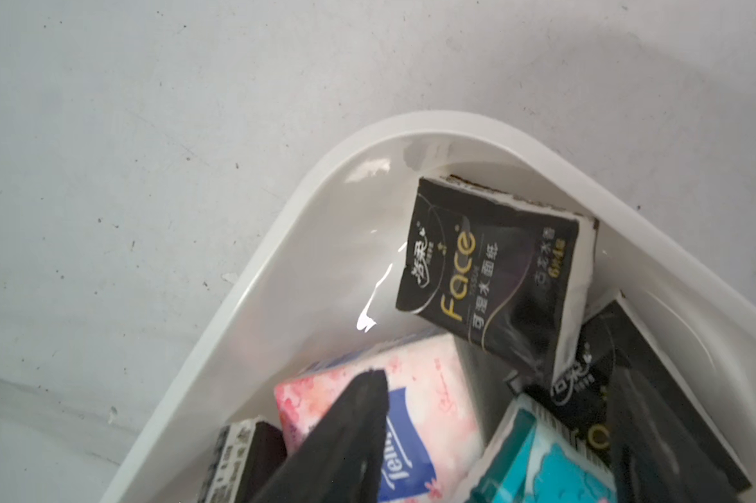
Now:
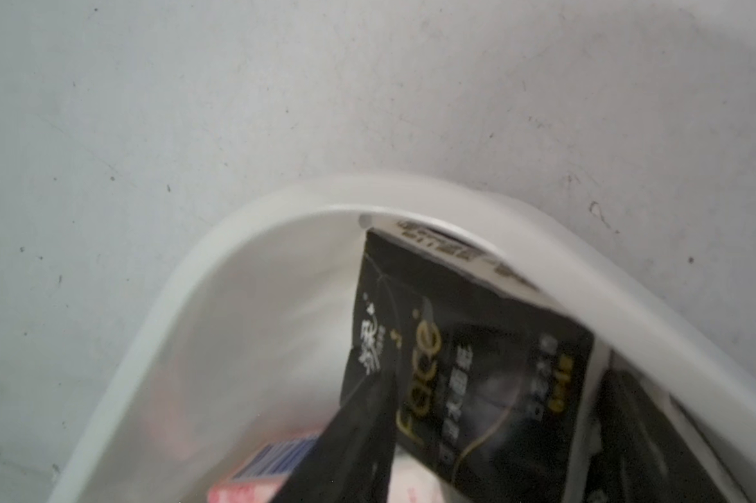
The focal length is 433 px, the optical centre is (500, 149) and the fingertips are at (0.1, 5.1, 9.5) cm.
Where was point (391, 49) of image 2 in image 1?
[423, 58]
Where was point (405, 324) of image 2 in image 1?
[449, 237]
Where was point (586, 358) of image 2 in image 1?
[574, 239]
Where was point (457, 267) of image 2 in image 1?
[486, 196]
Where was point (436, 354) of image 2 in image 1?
[471, 253]
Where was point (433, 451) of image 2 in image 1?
[468, 321]
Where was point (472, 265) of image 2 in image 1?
[496, 195]
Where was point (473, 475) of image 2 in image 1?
[498, 330]
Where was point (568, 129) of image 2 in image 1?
[551, 115]
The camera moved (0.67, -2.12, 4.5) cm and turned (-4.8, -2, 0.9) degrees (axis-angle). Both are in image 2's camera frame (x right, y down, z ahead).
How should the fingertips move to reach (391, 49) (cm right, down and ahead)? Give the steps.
Same point in image 1: (423, 58)
Lens distortion: small
Without the rotation = (423, 58) rotated by (4.8, 2, -0.9) degrees = (435, 21)
Parallax in x = 435 - 391 = 44 px
Pixels from centre = 435 - 500 = -65 px
Depth = (focal length × move right - pixels from centre × move ahead) / parallax = (433 × 0.67 - (-65) × 4.5) / 44 = (290.11 - (-292.5)) / 44 = 582.61 / 44 = 13.2 cm
Right of the camera ≈ -3.3 cm
Down from the camera ≈ -2.9 cm
From the fingertips = (right, down, depth) - fingertips = (-3.3, -2.9, 13.2) - (0.1, 5.1, 9.5) = (-3.4, -8.0, 3.7) cm
Between the fingers? no
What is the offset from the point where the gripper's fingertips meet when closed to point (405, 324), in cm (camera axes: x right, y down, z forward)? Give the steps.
Same point in image 1: (449, 237)
Lens distortion: small
Without the rotation = (449, 237) rotated by (4.8, 2, -0.9) degrees = (466, 200)
Parallax in y = 200 - 324 = -124 px
Pixels from centre = 200 - 149 = 51 px
Depth = (focal length × move down - pixels from centre × move ahead) / parallax = (433 × (-2.12) - 51 × 4.5) / (-124) = (-917.96 - 229.5) / (-124) = -1147.46 / (-124) = 9.3 cm
Right of the camera ≈ -2.0 cm
Down from the camera ≈ 3.5 cm
From the fingertips = (right, down, depth) - fingertips = (-2.0, 3.5, 9.3) - (0.1, 5.1, 9.5) = (-2.1, -1.6, -0.2) cm
Between the fingers? maybe
